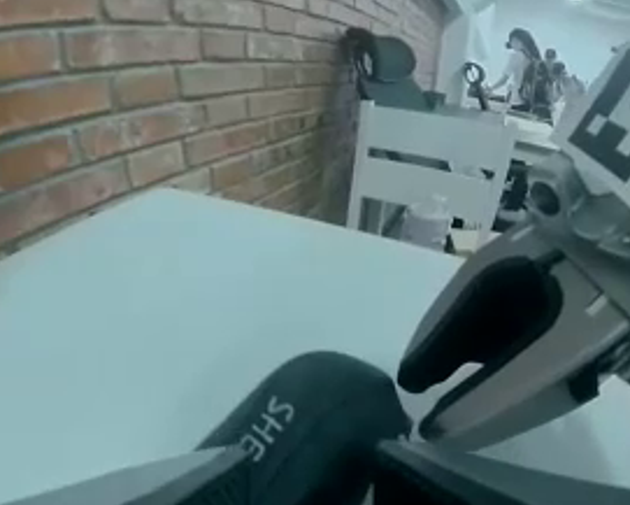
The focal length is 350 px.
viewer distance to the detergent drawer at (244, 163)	no detergent drawer visible
the point at (573, 45) to the point at (194, 157) straight line	4.772 m
farther one between the point at (326, 194) and the point at (401, 485)	the point at (326, 194)
